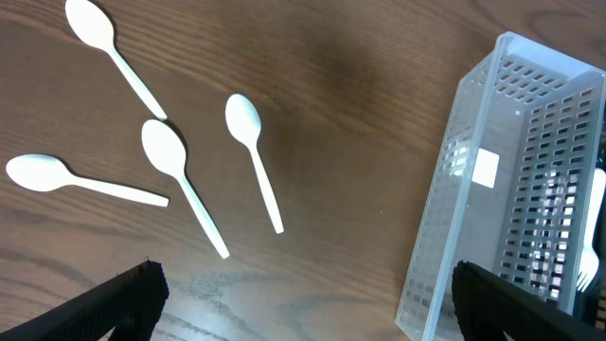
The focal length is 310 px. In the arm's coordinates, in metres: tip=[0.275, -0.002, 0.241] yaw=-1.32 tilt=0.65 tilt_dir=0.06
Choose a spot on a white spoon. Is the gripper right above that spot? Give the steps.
White spoon: at (163, 145)
Spot straight below the gripper: (270, 242)
Offset right in the picture ≈ -0.120 m
Offset up in the picture ≈ 0.104 m
Picture right, in the arm's axes = (cos(yaw), sin(yaw)) = (cos(-1.32), sin(-1.32)) = (0.248, -0.969)
Picture up, in the arm's axes = (-sin(yaw), cos(yaw)) = (0.969, 0.248)
Move = offset right × picture right + offset up × picture up = -0.120 × (0.248, -0.969) + 0.104 × (0.969, 0.248) = (0.071, 0.142) m
Target = tip + move = (0.275, -0.002) + (0.071, 0.142) = (0.346, 0.140) m
Distance to move = √(0.071² + 0.142²) = 0.159 m
Lined up (within 0.02 m)? 0.159 ≥ 0.02, so no
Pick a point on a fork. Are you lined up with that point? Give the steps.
Fork: at (590, 260)
Spot straight below the gripper: (270, 242)
Offset right in the picture ≈ 0.385 m
Offset up in the picture ≈ -0.021 m
Picture right, in the arm's axes = (cos(yaw), sin(yaw)) = (cos(-1.32), sin(-1.32)) = (0.248, -0.969)
Picture up, in the arm's axes = (-sin(yaw), cos(yaw)) = (0.969, 0.248)
Move = offset right × picture right + offset up × picture up = 0.385 × (0.248, -0.969) + (-0.021) × (0.969, 0.248) = (0.075, -0.378) m
Target = tip + move = (0.275, -0.002) + (0.075, -0.378) = (0.350, -0.380) m
Distance to move = √(0.075² + (-0.378)²) = 0.385 m
Lined up (within 0.02 m)? 0.385 ≥ 0.02, so no
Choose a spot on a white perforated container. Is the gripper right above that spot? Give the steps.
White perforated container: at (504, 219)
Spot straight below the gripper: (270, 242)
Offset right in the picture ≈ 0.289 m
Offset up in the picture ≈ 0.028 m
Picture right, in the arm's axes = (cos(yaw), sin(yaw)) = (cos(-1.32), sin(-1.32)) = (0.248, -0.969)
Picture up, in the arm's axes = (-sin(yaw), cos(yaw)) = (0.969, 0.248)
Move = offset right × picture right + offset up × picture up = 0.289 × (0.248, -0.969) + 0.028 × (0.969, 0.248) = (0.099, -0.273) m
Target = tip + move = (0.275, -0.002) + (0.099, -0.273) = (0.374, -0.275) m
Distance to move = √(0.099² + (-0.273)²) = 0.290 m
Lined up (within 0.02 m)? 0.290 ≥ 0.02, so no
